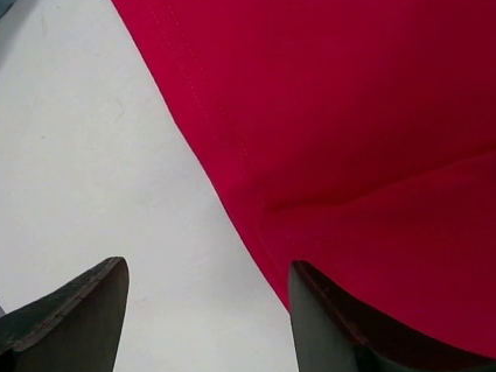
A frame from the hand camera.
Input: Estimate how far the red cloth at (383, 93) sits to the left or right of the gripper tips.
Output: right: 5.9 cm
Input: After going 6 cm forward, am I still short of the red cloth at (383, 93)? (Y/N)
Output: N
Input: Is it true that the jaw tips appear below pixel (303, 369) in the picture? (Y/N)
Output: N
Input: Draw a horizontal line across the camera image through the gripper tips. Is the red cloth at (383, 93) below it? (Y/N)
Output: N
